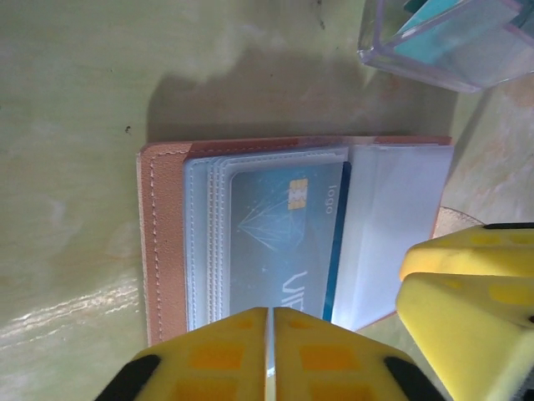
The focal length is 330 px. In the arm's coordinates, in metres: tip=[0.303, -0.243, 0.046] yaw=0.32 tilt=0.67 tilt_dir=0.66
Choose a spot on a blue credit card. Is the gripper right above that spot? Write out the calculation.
Blue credit card: pixel (284, 208)
Spot straight below the gripper: (234, 272)
Error right in the image ≈ 0.020 m
Error up in the image ≈ 0.020 m
Image right, in the arm's axes = (cos(yaw), sin(yaw)) = (cos(0.32), sin(0.32)) = (0.949, 0.315)
Image up, in the arm's axes = (-sin(yaw), cos(yaw)) = (-0.315, 0.949)
Move = error right × image right + error up × image up = 0.020 × (0.949, 0.315) + 0.020 × (-0.315, 0.949) = (0.013, 0.025) m
New position = tip + move = (0.303, -0.243) + (0.013, 0.025) = (0.316, -0.218) m
Length of the move = √(0.013² + 0.025²) = 0.028 m
Lined up (within 0.02 m)? 0.028 ≥ 0.02, so no
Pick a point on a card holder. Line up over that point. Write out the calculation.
Card holder: pixel (165, 180)
Spot straight below the gripper: (234, 272)
Error right in the image ≈ -0.018 m
Error up in the image ≈ 0.033 m
Image right, in the arm's axes = (cos(yaw), sin(yaw)) = (cos(0.32), sin(0.32)) = (0.949, 0.315)
Image up, in the arm's axes = (-sin(yaw), cos(yaw)) = (-0.315, 0.949)
Move = error right × image right + error up × image up = -0.018 × (0.949, 0.315) + 0.033 × (-0.315, 0.949) = (-0.027, 0.026) m
New position = tip + move = (0.303, -0.243) + (-0.027, 0.026) = (0.276, -0.217) m
Length of the move = √((-0.027)² + 0.026²) = 0.037 m
Lined up already (within 0.02 m)? 0.037 ≥ 0.02, so no
